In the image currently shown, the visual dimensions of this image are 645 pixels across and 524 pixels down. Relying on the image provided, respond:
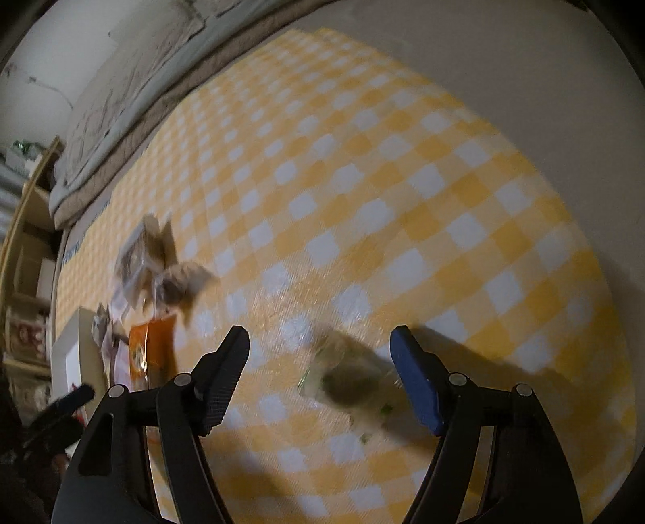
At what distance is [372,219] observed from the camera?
153 mm

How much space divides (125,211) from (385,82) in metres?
0.441

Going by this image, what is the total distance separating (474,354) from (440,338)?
2.2cm

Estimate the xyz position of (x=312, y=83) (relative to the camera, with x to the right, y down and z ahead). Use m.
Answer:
(-0.006, -0.199, 0.219)

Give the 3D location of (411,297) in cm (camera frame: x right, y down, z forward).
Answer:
(5.2, 1.7, 13.1)

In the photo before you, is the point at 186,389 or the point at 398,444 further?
the point at 398,444

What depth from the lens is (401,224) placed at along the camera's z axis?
0.144 m

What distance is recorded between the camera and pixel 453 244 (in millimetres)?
127

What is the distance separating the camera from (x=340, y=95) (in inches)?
7.71

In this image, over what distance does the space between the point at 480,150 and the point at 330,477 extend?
23.7cm

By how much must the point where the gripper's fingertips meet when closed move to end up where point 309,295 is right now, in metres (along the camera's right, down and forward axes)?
(-0.006, -0.018, 0.029)

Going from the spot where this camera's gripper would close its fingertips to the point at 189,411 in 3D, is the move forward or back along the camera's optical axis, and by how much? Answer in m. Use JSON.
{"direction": "back", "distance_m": 0.069}

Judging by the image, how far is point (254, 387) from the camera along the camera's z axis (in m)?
0.158

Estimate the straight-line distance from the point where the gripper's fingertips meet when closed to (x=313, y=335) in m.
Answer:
0.022

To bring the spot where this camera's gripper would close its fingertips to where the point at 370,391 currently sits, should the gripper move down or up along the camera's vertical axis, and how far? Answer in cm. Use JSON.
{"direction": "down", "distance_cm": 3.3}

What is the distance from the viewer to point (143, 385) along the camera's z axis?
6.80 inches

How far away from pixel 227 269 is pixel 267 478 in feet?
0.555

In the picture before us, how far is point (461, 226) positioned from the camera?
127mm

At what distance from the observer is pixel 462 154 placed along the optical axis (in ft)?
0.444

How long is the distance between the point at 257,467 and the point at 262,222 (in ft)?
0.628

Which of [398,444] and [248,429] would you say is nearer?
[398,444]

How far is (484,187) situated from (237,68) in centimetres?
41.7

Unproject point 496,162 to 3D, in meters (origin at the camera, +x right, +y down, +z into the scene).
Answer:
(0.119, -0.069, 0.123)

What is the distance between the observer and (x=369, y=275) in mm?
145

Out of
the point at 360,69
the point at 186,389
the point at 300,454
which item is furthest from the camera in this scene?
the point at 360,69

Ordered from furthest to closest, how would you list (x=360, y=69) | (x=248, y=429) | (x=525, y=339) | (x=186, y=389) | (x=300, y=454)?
(x=360, y=69), (x=248, y=429), (x=300, y=454), (x=525, y=339), (x=186, y=389)

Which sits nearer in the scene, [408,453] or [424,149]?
[408,453]
